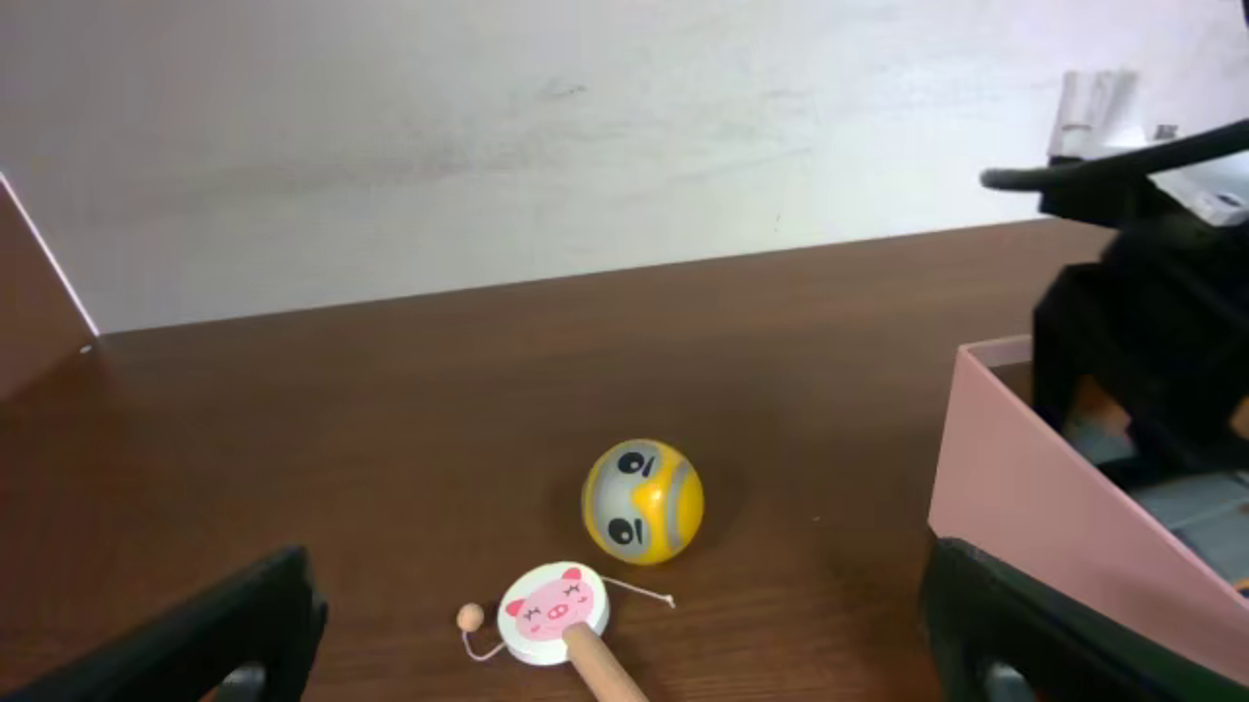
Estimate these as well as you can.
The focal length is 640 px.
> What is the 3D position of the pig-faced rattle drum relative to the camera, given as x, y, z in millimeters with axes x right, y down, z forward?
(-33, 115, 281)
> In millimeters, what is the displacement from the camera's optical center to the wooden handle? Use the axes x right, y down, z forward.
(-14, 124, 258)
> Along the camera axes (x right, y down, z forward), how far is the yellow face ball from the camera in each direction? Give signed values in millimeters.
(8, 59, 282)
